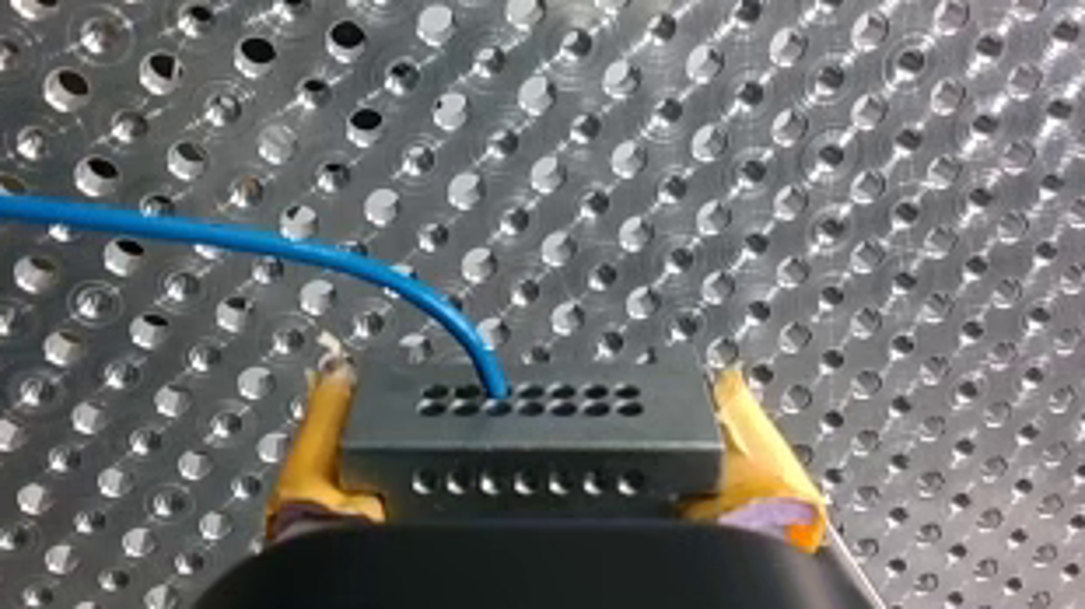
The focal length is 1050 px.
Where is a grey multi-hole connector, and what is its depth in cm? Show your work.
Position in the image: (600, 446)
Edge pixels: (345, 440), (723, 445)
Apparent span = sqrt((723 - 345)^2 + (445 - 440)^2) = 378 px
Actual span ≈ 4.1 cm
Depth = focal length * actual span / apparent span = 1050 * 4.1 / 378 = 11.4 cm
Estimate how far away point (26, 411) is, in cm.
25.6
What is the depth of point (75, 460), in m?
0.27
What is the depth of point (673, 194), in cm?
26.1
